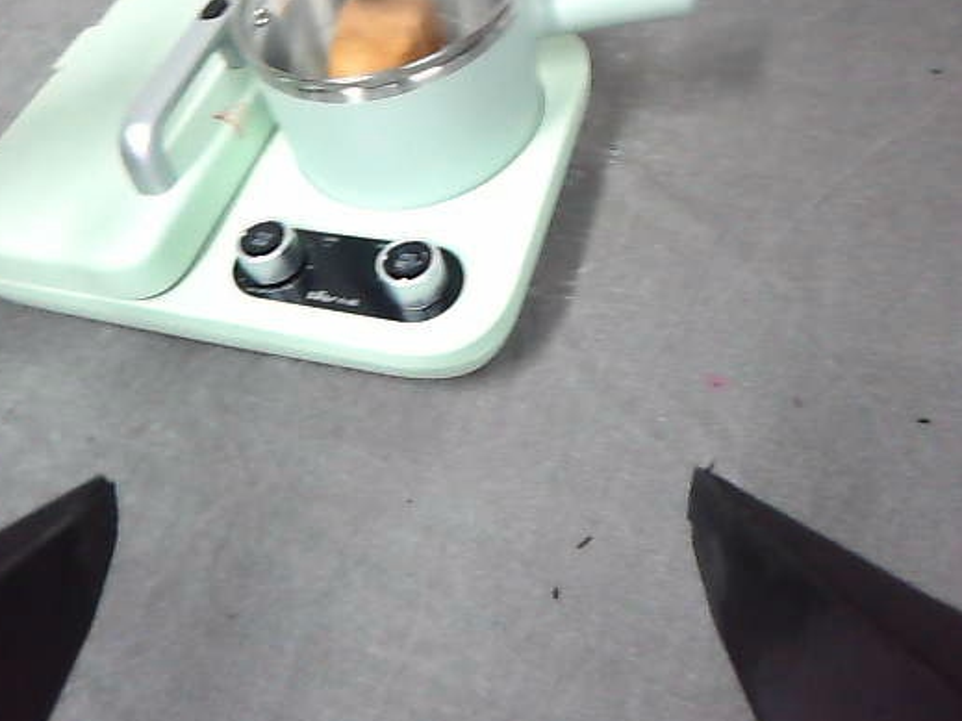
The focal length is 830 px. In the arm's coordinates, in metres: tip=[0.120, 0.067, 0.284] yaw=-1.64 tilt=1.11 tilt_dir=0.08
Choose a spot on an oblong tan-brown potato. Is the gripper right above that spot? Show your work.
Oblong tan-brown potato: at (384, 30)
Going straight down, the gripper lands: below the image
Gap right in the image ≈ -0.044 m
Gap up in the image ≈ 0.328 m
Image right, in the arm's axes = (cos(yaw), sin(yaw)) = (cos(-1.64), sin(-1.64)) = (-0.069, -0.998)
Image up, in the arm's axes = (-sin(yaw), cos(yaw)) = (0.998, -0.069)
Move = gap right * image right + gap up * image up = -0.044 * (-0.069, -0.998) + 0.328 * (0.998, -0.069) = (0.330, 0.021) m
Target = tip + move = (0.120, 0.067) + (0.330, 0.021) = (0.450, 0.088) m
Distance to move = sqrt(0.330^2 + 0.021^2) = 0.331 m
Lined up (within 0.02 m)? 0.331 >= 0.02, so no
